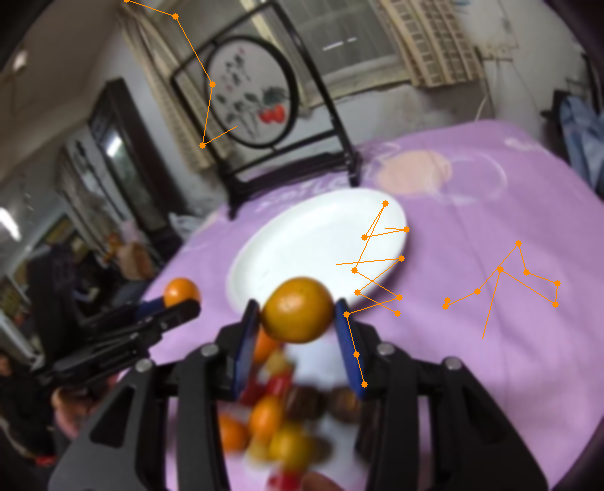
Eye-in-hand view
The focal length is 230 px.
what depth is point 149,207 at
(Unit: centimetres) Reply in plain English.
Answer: Close to 146.9 cm.
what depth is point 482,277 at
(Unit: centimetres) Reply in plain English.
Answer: 17.7 cm, roughly.
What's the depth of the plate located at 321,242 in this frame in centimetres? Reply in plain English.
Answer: 34.3 cm, roughly.
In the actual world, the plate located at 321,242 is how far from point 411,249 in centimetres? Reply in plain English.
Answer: It's about 13.5 cm.
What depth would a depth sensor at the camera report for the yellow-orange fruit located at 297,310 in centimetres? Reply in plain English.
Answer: Close to 10.7 cm.
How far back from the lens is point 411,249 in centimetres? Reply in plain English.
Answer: Estimated at 25.7 cm.
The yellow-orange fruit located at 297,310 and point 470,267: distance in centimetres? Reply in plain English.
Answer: I get 20.0 cm.
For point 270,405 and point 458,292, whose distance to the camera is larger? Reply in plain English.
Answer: The farther one is point 458,292.
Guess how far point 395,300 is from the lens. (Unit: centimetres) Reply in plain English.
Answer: Close to 21.7 cm.
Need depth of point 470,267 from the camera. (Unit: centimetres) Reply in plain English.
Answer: About 19.4 cm from the camera.
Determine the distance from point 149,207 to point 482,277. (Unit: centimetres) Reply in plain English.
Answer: About 186.6 cm apart.
